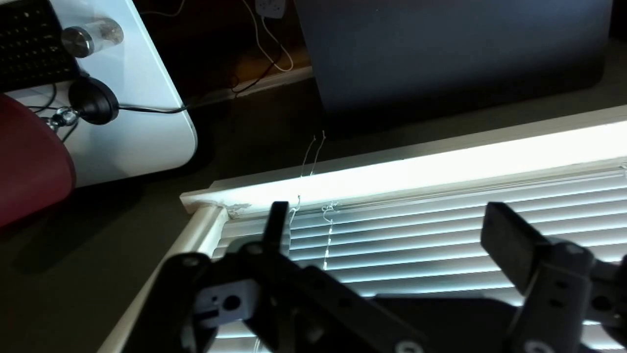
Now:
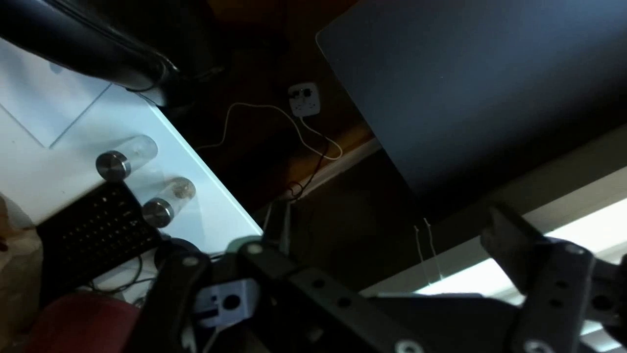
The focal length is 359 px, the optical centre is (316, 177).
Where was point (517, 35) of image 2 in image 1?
out of view
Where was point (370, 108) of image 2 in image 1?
[307, 16]
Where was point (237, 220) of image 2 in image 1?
[158, 79]
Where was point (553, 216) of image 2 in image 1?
[410, 151]
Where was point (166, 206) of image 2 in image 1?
[88, 39]
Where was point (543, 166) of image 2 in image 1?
[432, 120]
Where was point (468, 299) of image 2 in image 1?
on the gripper
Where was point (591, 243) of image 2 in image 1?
[425, 178]
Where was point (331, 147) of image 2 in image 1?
[283, 58]
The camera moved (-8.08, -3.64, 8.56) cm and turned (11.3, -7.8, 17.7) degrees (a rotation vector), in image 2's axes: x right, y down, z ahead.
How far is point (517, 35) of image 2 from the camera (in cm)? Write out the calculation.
In image 1: out of view, so can't triangulate
Estimated depth ≈ 52.0 cm
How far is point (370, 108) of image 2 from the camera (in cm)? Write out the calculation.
In image 1: (307, 16)
Lens distortion: small
With the camera's turn undone = (307, 16) rotated by (-11.3, 7.8, -17.7) degrees = (319, 97)
Shift in x = 319 − 370 = -51 px
Pixels from centre = 319 − 316 = 3 px
Depth = (focal length × move right − pixels from centre × move ahead) / shift = (359 × (-8.08) − 3 × 8.56) / (-51) = (-2900.72 − 25.68) / (-51) = -2926.4 / (-51) = 57.4 cm
